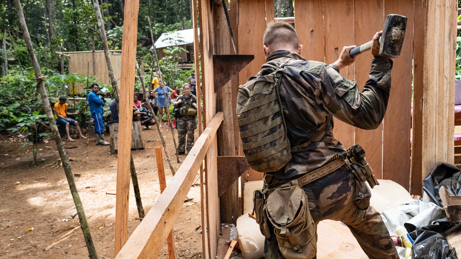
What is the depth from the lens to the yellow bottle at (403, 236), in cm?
290.2
